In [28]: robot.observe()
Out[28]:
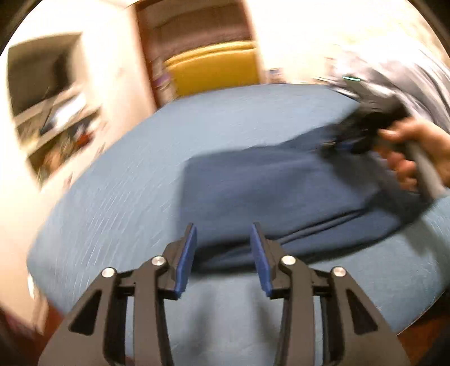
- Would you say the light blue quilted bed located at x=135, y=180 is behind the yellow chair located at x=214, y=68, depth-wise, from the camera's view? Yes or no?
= No
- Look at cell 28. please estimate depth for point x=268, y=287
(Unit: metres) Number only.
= 0.067
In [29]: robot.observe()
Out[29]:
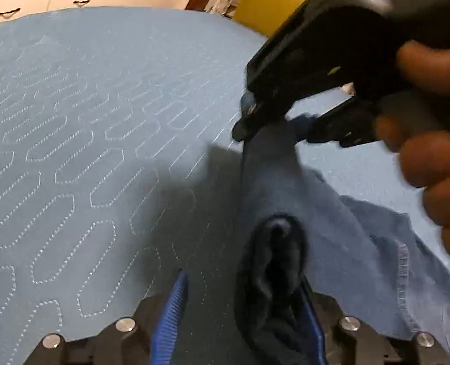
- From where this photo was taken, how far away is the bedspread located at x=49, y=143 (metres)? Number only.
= 0.181
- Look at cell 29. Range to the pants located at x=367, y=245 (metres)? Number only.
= 0.268
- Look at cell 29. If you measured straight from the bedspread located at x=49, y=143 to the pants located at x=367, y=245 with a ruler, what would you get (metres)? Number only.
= 0.338
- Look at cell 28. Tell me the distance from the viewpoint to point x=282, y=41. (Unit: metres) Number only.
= 1.504
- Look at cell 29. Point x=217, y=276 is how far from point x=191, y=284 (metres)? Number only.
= 0.021
